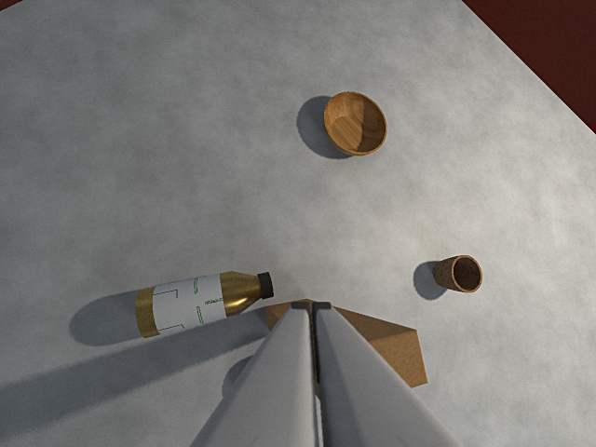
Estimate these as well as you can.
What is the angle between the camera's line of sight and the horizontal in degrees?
72
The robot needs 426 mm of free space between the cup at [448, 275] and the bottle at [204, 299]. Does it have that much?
no
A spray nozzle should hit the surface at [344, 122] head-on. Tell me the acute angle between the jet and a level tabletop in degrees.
90
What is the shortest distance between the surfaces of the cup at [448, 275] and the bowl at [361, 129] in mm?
187
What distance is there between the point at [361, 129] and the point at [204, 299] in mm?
332
